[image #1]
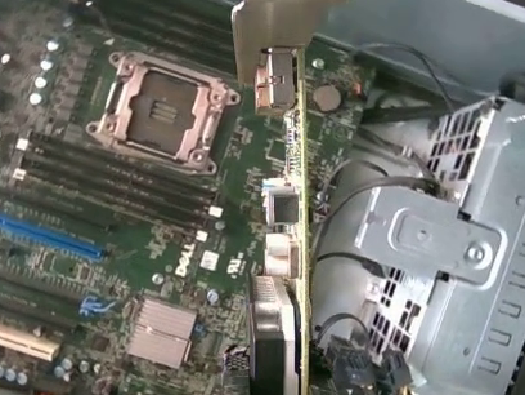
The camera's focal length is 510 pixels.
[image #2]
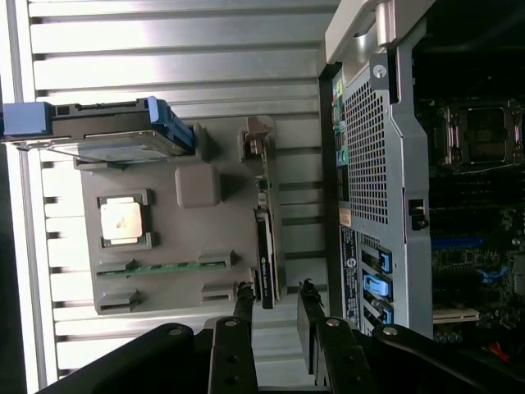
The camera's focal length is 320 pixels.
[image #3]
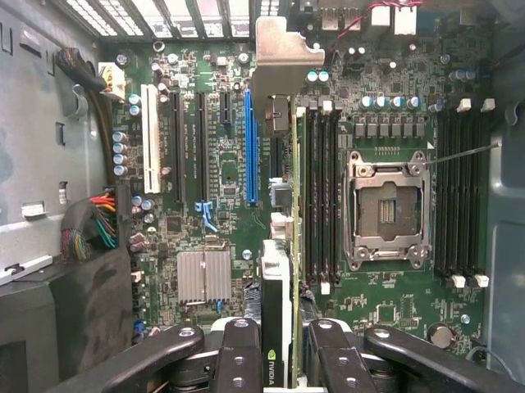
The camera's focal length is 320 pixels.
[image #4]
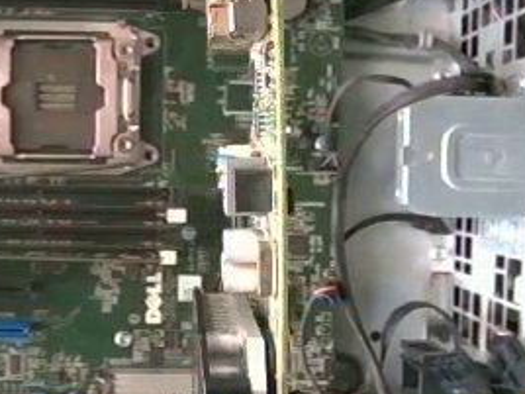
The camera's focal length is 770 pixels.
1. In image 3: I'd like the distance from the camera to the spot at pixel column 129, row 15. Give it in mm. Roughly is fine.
221 mm.
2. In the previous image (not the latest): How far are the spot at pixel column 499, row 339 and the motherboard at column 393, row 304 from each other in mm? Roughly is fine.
91 mm.
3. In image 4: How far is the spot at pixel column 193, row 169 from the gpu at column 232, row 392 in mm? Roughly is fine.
264 mm.
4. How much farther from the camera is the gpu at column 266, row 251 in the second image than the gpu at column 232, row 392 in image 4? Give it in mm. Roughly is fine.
160 mm.
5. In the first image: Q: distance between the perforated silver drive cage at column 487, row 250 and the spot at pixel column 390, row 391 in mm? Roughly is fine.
106 mm.
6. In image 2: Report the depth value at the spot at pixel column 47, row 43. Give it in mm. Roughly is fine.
358 mm.
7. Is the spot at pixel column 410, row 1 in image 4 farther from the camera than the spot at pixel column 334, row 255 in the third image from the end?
Yep.
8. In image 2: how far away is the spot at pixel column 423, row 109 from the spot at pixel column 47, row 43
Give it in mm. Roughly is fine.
425 mm.
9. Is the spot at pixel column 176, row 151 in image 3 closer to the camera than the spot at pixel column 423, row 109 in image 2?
Yep.
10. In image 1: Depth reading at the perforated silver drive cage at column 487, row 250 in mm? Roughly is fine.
317 mm.
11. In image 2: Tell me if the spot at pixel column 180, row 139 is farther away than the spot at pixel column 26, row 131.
Yep.
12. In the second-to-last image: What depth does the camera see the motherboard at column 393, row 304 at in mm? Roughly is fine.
285 mm.
